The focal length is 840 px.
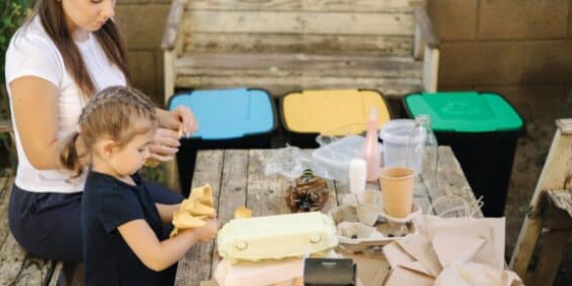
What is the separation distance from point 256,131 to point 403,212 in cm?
161

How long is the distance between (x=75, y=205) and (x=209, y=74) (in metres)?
2.26

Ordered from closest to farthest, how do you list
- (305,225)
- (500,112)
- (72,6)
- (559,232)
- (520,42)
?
1. (305,225)
2. (72,6)
3. (559,232)
4. (500,112)
5. (520,42)

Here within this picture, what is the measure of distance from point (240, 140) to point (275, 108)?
0.43 m

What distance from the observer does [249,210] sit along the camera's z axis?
290cm

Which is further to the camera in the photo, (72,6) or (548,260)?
(548,260)

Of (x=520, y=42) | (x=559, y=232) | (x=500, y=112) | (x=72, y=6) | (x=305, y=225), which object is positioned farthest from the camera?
(x=520, y=42)

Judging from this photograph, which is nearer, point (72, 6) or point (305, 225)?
point (305, 225)

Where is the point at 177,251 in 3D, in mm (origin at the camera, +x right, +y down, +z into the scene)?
(-315, 316, 2442)

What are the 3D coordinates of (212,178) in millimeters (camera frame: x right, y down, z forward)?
(-284, 137, 3245)

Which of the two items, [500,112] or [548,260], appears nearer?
[548,260]

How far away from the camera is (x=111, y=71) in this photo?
3.29 metres

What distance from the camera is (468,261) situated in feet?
7.62

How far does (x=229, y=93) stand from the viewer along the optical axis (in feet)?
15.5

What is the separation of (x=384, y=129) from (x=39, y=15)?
1436 mm

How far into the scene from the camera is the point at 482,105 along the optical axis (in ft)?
15.0

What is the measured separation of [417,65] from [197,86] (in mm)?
1369

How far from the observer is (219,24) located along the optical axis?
5492 millimetres

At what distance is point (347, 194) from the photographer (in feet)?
9.86

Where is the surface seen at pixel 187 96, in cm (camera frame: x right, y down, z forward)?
(-55, -26, 470)

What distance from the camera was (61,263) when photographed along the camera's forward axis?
3.20 m

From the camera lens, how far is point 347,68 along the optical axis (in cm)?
531

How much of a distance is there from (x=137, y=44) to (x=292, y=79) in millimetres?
1363
